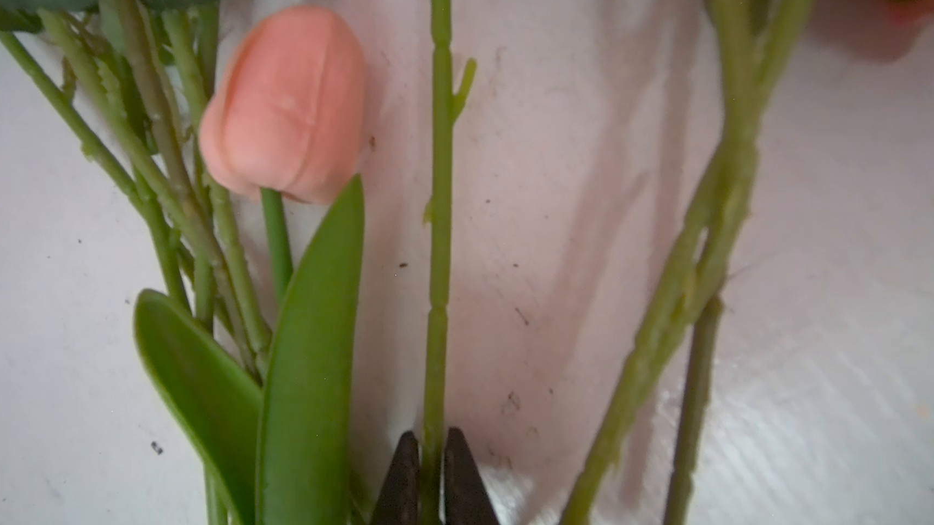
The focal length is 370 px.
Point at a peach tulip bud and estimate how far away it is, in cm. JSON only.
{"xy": [286, 108], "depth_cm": 7.7}
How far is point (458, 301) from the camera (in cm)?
9.6
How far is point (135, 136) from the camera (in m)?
0.109
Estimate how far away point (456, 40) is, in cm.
9.2
